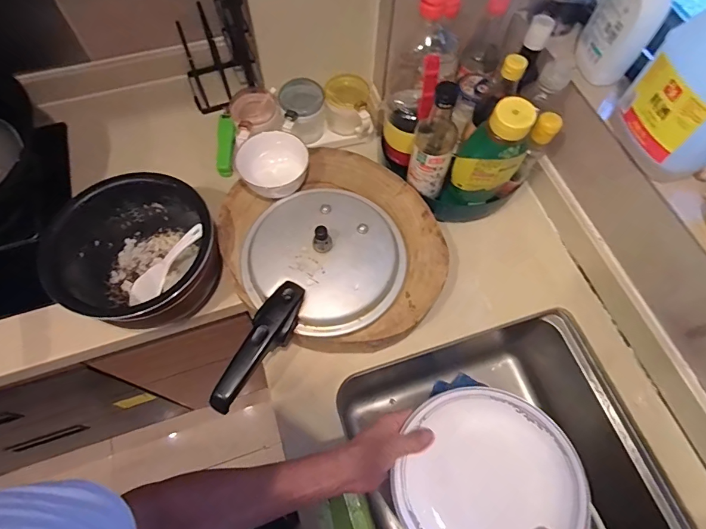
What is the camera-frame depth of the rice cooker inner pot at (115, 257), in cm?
64.0
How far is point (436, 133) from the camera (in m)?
0.609
